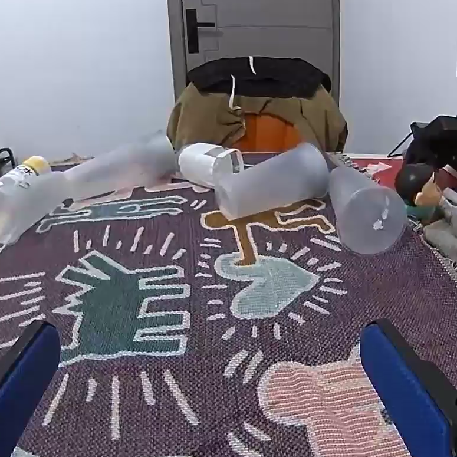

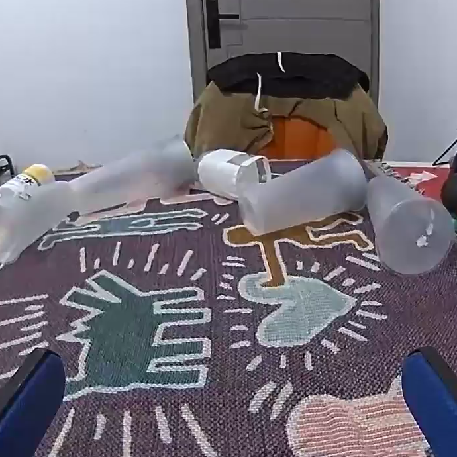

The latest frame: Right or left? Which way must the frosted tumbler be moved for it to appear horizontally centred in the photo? right
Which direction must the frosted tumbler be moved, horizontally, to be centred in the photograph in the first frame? right
